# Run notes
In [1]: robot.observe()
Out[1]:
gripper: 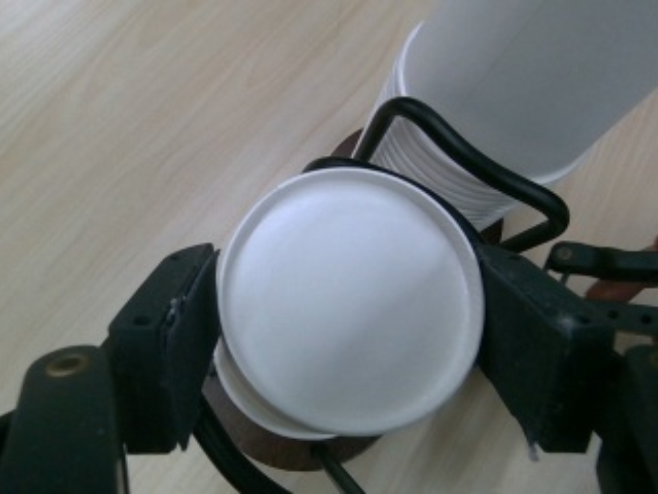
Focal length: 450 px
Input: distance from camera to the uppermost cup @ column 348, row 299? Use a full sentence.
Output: Along the camera's viewing axis, the uppermost cup @ column 348, row 299 is 8.9cm out.
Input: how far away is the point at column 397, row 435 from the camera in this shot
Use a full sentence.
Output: From where the picture was taken, the point at column 397, row 435 is about 22.9cm away.
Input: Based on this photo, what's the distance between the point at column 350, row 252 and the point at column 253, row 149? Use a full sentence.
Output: A string stretched from the point at column 350, row 252 to the point at column 253, row 149 would measure 18.6cm.
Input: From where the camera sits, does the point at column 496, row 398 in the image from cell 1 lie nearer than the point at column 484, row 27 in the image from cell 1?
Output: No
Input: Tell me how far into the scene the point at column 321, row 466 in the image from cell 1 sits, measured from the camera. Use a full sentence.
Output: Relative to the camera, the point at column 321, row 466 in the image from cell 1 sits at a depth of 21.1cm.
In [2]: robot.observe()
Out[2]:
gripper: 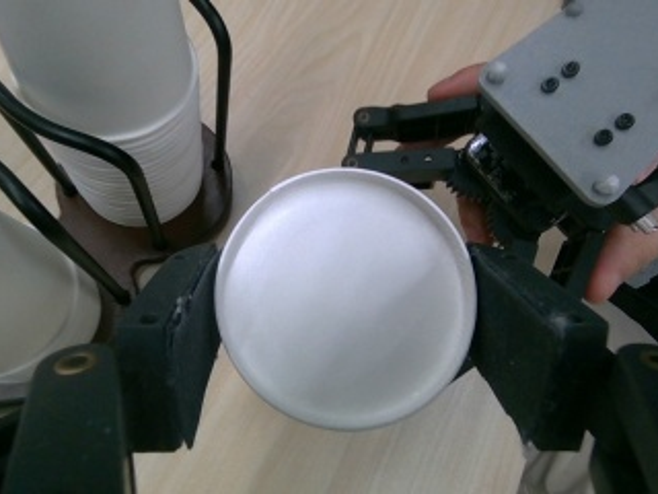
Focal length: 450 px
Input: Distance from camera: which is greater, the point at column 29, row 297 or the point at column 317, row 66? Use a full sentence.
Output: Looking at the point at column 29, row 297 and the point at column 317, row 66, the one further back is the point at column 317, row 66.
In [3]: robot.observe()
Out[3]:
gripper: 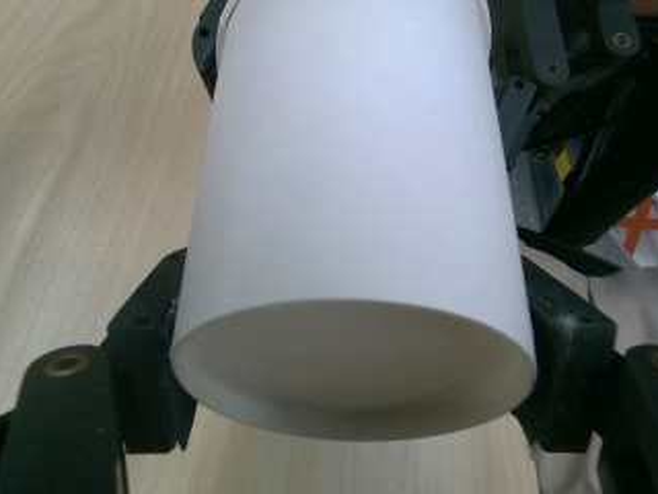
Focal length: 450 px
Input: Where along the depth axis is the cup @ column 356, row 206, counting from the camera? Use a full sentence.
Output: From where the picture was taken, the cup @ column 356, row 206 is about 6.1cm away.
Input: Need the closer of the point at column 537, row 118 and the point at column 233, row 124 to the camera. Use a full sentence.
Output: Of the point at column 537, row 118 and the point at column 233, row 124, the shallower in depth is the point at column 233, row 124.
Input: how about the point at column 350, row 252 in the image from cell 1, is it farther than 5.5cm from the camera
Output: Yes
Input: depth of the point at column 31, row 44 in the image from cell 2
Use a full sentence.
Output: The point at column 31, row 44 in the image from cell 2 has a depth from the camera of 13.5cm.
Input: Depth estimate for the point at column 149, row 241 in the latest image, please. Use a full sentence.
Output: Relative to the camera, the point at column 149, row 241 in the latest image sits at a depth of 18.5cm.
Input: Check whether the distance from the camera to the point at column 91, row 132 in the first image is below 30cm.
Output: Yes
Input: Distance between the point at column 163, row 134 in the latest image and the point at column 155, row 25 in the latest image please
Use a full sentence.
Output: A straight line from the point at column 163, row 134 in the latest image to the point at column 155, row 25 in the latest image would be 8.1cm long.
